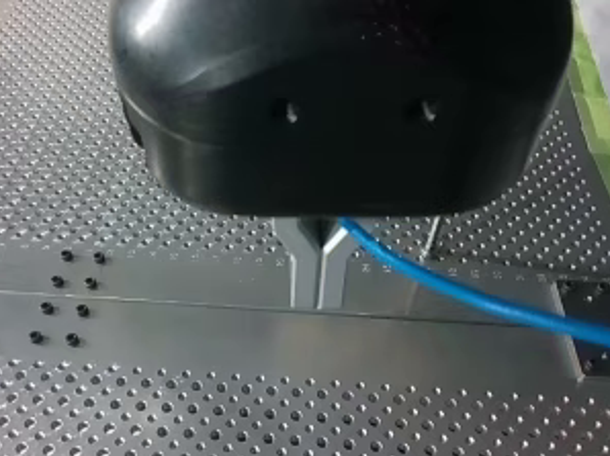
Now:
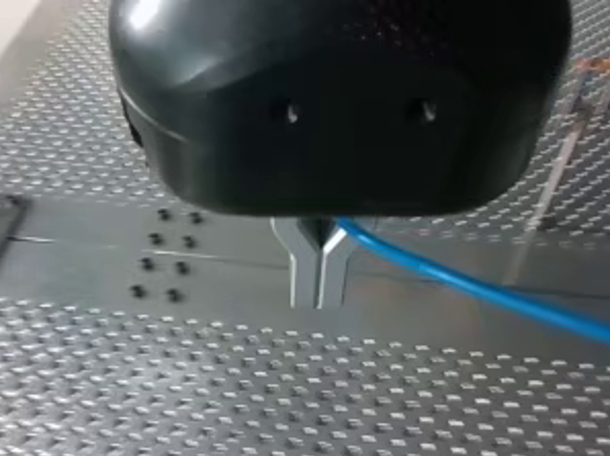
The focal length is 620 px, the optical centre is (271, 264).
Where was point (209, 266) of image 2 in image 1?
[112, 308]
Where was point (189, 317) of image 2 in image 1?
[89, 363]
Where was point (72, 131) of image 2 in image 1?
out of view
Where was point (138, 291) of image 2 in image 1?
[37, 337]
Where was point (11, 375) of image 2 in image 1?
out of view
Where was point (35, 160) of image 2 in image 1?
out of view
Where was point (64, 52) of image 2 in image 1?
out of view
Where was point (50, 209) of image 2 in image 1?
out of view
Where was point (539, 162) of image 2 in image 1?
hidden
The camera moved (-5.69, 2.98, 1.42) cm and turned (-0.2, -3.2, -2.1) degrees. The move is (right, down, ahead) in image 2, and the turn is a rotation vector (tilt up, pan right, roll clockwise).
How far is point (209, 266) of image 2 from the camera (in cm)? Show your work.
Same point in image 1: (112, 308)
Lens distortion: small
With the camera's turn undone = (112, 308) rotated by (0.2, 3.2, 2.1) degrees = (147, 300)
Shift in x = 147 - 209 = -62 px
Pixels from centre = 147 - 271 = -124 px
Depth = (focal length · move right - pixels from centre · move ahead) / shift = (620 · (-5.69) - (-124) · 1.42) / (-62) = (-3527.8 - (-176.08)) / (-62) = -3351.72 / (-62) = 54.1 cm
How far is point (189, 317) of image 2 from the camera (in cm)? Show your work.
Same point in image 1: (89, 363)
Lens distortion: small
With the camera's turn undone = (89, 363) rotated by (0.2, 3.2, 2.1) degrees = (123, 353)
Shift in x = 123 - 189 = -66 px
Pixels from centre = 123 - 271 = -148 px
Depth = (focal length · move right - pixels from centre · move ahead) / shift = (620 · (-5.69) - (-148) · 1.42) / (-66) = (-3527.8 - (-210.16)) / (-66) = -3317.64 / (-66) = 50.3 cm
